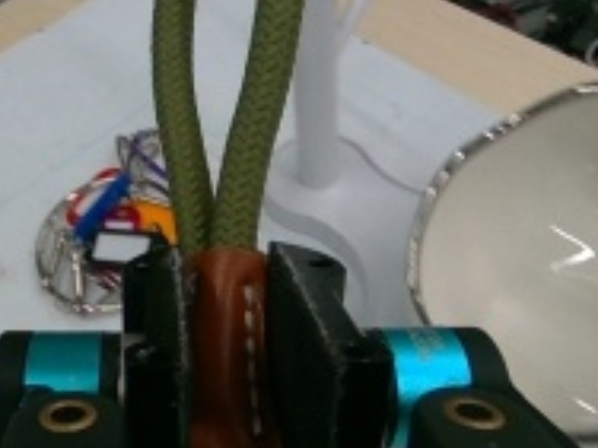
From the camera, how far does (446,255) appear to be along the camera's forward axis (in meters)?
0.276

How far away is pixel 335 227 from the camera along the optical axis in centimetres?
35.2

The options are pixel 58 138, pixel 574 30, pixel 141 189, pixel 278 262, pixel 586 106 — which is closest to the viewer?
pixel 278 262

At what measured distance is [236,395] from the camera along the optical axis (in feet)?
0.301

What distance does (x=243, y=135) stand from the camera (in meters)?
0.106

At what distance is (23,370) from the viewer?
76 mm

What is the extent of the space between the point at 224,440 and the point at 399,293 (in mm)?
242

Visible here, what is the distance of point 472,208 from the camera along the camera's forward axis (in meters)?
0.279

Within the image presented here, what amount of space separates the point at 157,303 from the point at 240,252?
1.9 centimetres

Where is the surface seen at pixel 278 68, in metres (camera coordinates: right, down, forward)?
(-0.004, -0.024, 0.109)

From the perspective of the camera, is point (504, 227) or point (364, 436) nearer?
point (364, 436)

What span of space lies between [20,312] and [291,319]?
293 mm

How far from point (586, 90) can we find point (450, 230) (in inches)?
2.55

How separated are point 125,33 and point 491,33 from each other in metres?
0.240

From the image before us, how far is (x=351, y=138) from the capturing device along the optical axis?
16.00 inches

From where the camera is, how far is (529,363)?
302 mm

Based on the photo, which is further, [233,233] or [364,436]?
[233,233]

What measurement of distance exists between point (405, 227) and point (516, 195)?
0.070 m

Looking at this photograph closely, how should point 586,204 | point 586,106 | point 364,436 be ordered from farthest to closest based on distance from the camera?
point 586,204, point 586,106, point 364,436

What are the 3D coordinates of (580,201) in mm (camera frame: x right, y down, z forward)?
(105, -8, 294)

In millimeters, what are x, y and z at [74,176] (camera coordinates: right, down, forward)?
(-135, -29, 402)

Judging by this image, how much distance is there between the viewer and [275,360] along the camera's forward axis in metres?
0.095

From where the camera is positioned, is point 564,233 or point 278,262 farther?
point 564,233
